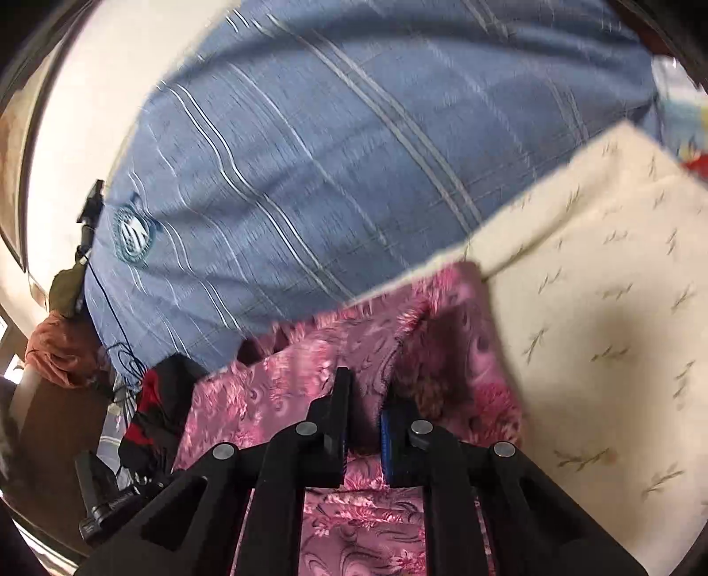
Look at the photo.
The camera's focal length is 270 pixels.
What's the distance from my viewpoint to point (425,145)? Roughly is fine.
19 cm
I want the depth gap: how far behind point (461,369) is point (434,101)? Roughly is fine.
2 cm
Let me know the depth of point (475,116). Roughly is fine.
17 cm
Determine the distance from point (425,145) to point (323,83). Roughly is fine.
11 cm
Range to point (421,425)? Roughly is fine.
8 cm
